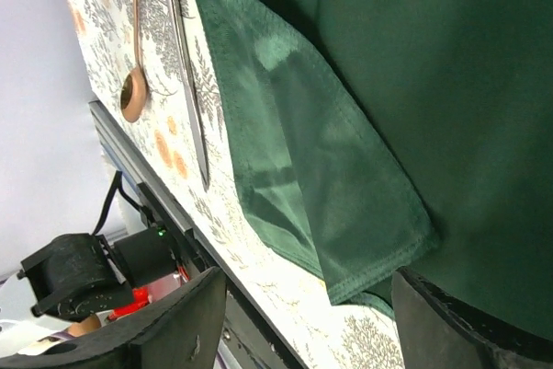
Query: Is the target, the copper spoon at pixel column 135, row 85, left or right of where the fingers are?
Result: left
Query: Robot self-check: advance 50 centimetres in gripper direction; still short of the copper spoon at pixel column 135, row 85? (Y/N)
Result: N
